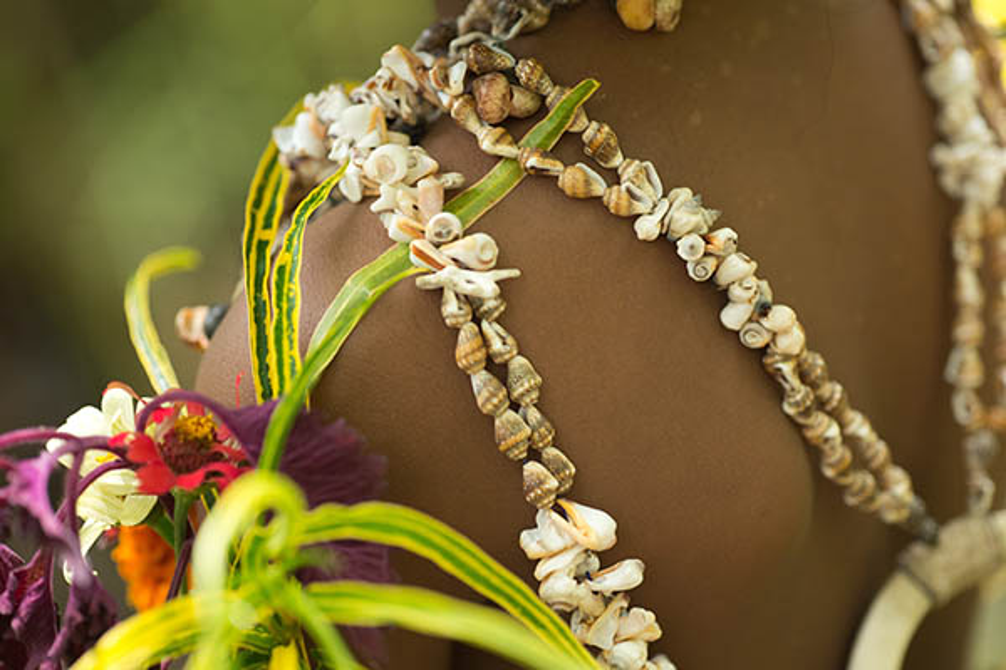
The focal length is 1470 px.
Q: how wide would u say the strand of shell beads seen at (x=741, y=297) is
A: 15 mm.
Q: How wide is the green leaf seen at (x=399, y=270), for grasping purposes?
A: 11 mm.
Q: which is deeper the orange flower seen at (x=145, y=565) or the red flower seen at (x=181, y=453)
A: The orange flower.
